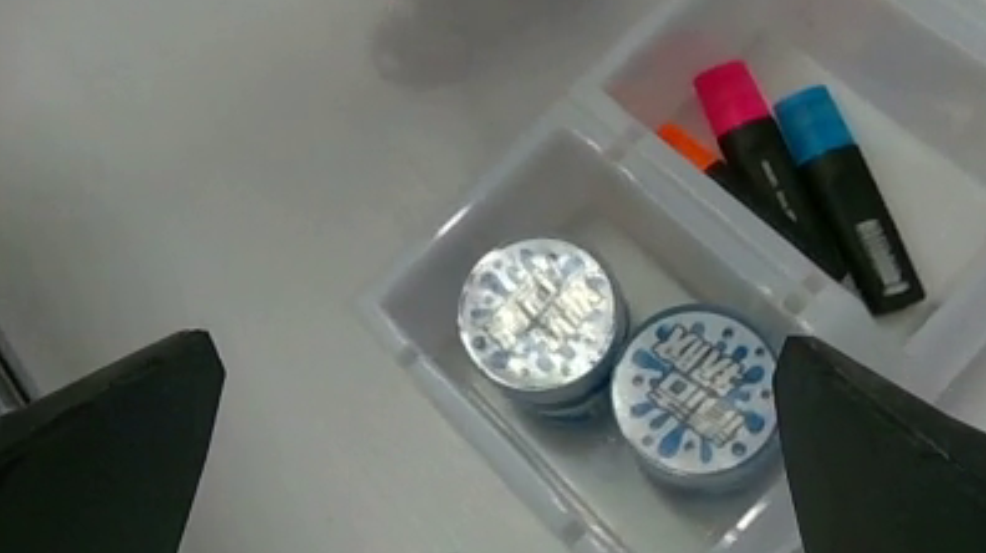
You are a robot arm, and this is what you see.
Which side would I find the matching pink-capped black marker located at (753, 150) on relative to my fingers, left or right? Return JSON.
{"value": "right"}
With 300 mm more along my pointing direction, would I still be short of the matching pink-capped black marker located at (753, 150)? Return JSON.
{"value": false}
